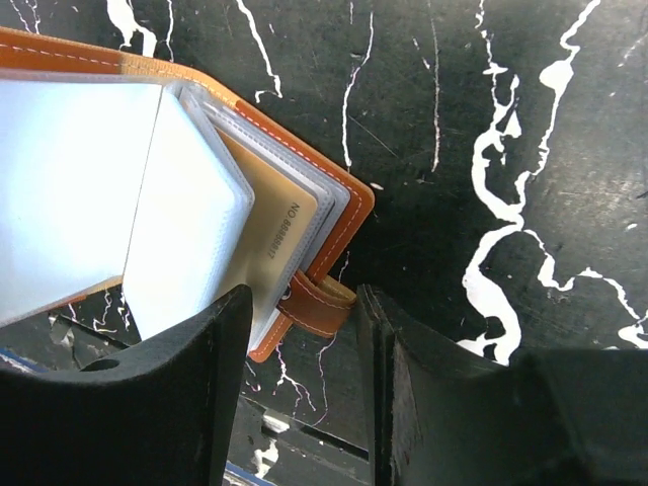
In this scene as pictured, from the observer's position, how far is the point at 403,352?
0.081 m

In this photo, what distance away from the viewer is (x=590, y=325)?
0.126 meters

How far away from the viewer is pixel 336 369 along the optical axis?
0.580ft

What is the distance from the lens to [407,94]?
116mm

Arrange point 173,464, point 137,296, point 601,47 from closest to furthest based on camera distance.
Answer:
point 173,464
point 601,47
point 137,296

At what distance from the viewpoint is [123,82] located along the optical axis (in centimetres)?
11.3

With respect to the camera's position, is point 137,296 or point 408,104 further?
point 137,296

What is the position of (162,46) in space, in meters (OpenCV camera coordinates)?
(-0.057, -0.070, 0.138)

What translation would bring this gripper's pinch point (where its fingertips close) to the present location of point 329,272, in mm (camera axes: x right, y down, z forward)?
(10, -7, 5)

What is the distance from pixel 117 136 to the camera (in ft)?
0.405

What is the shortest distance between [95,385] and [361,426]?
6.51 inches

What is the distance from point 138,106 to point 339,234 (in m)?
0.075

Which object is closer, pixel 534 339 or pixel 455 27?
pixel 455 27

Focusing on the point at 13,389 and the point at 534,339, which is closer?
the point at 13,389

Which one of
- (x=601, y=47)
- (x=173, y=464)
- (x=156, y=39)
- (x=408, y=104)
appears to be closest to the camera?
(x=173, y=464)

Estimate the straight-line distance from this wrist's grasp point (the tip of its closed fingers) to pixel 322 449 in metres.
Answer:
0.110

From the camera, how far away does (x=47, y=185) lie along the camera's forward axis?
116 mm

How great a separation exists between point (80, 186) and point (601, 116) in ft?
0.496

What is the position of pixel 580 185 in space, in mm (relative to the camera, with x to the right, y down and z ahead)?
(71, -17, 109)

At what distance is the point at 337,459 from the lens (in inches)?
8.25

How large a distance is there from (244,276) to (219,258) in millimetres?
18

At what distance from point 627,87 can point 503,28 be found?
3.3cm

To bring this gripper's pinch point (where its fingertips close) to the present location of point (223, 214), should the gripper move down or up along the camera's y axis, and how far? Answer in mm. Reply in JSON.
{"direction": "up", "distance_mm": 27}

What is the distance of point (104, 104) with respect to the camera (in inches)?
4.47

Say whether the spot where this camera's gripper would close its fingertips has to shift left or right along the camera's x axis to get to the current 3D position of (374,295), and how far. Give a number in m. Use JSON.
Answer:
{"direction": "right", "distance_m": 0.024}

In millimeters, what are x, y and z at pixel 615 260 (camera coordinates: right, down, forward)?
(84, 4, 114)

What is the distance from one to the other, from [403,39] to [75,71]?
88mm
